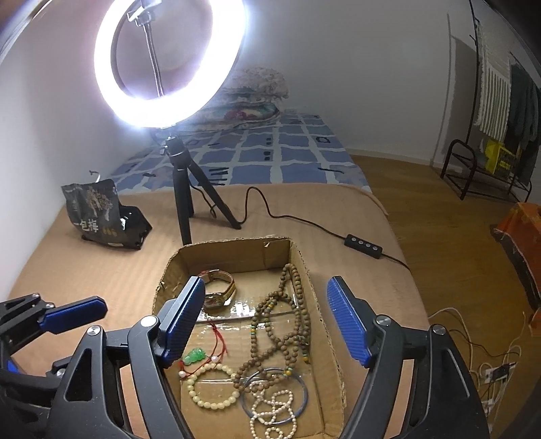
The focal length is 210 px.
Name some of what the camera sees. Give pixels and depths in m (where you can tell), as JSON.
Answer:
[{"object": "red cord", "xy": [219, 341]}, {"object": "inline switch", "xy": [363, 246], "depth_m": 0.329}, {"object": "black snack bag", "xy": [101, 216], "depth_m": 0.323}, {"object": "clothes rack", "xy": [471, 115]}, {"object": "white pearl strand", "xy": [274, 414]}, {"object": "pale yellow bead bracelet", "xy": [211, 387]}]

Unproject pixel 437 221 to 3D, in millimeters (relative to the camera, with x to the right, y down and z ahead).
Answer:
(964, -20, 877)

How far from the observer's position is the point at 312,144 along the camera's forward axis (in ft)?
2.577

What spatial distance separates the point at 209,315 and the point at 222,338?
38mm

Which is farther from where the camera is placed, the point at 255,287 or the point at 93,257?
the point at 93,257

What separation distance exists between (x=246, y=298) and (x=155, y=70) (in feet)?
1.115

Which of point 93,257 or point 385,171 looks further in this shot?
point 385,171

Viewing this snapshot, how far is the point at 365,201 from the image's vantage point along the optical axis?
0.448 m

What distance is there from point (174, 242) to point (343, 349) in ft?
1.101

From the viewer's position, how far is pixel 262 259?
0.298 meters

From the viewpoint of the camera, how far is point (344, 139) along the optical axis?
1446 mm

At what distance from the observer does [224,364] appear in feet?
0.656

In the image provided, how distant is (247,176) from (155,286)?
386 millimetres

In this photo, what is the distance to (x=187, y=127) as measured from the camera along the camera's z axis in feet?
3.145

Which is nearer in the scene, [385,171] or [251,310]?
[251,310]

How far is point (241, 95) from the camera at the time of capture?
2.815 ft

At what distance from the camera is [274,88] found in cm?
81.8

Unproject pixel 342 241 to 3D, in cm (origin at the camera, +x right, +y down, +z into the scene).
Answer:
(13.7, 3.0, 35.5)
